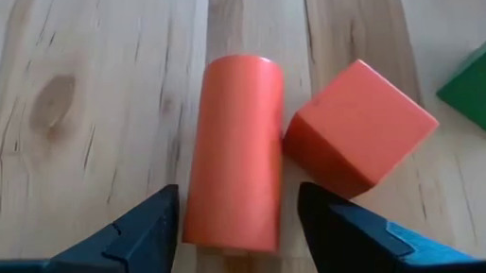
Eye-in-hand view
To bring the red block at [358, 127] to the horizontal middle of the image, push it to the left.
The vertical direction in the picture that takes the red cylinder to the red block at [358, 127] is up.
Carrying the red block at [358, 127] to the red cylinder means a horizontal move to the left in the frame.
